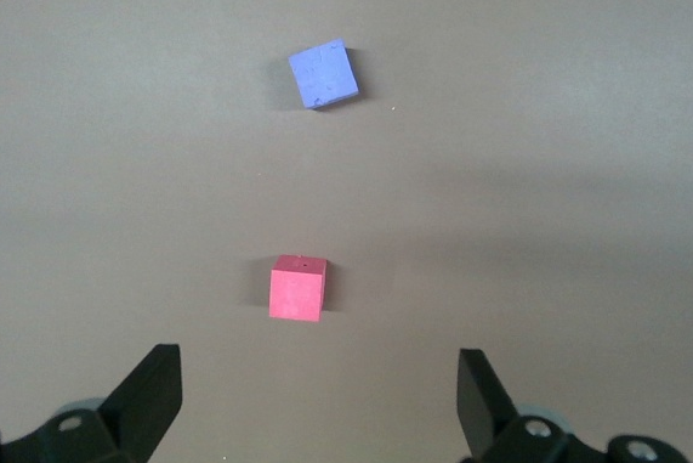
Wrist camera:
If y increases upward from the bottom of the image, is the y of the red-pink cube seen at (295,276) minus the y of the purple-blue cube seen at (319,67) positive or negative?
[A] negative
[B] positive
[A] negative
Suppose the red-pink cube seen at (295,276) is slid to the right in the camera's view while the gripper stays still. Relative to the gripper, is the red-pink cube seen at (295,276) moving away from it or toward it?
[A] toward it
[B] away from it
[A] toward it
